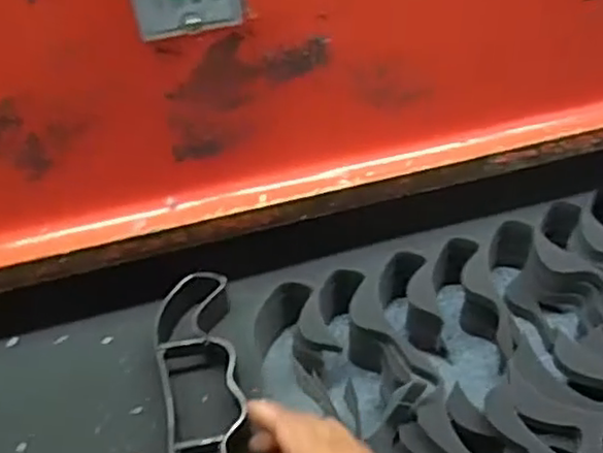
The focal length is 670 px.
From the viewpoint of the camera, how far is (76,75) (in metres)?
0.454

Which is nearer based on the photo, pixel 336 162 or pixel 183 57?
pixel 183 57

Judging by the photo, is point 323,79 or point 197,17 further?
point 323,79

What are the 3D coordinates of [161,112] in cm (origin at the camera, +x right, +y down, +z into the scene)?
(-9.2, -7.2, 48.2)

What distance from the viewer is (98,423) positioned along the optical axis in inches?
18.92

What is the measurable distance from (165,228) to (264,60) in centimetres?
13.9

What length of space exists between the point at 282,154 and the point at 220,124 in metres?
0.055

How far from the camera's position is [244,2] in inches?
17.34

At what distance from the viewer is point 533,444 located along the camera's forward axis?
16.94 inches

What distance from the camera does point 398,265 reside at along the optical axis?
604 mm

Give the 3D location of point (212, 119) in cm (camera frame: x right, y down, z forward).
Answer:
(-6.0, -7.1, 49.3)

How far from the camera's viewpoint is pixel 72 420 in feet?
1.588

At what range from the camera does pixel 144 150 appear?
504 mm

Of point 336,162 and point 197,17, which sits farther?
point 336,162

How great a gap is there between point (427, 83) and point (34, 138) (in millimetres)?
271

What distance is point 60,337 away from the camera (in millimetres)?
542

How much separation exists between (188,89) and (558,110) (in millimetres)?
289

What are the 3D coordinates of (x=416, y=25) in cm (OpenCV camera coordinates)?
(8.0, -13.4, 48.3)

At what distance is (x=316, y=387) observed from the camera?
46.7cm

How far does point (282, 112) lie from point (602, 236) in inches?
11.77

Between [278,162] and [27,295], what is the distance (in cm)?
27.2
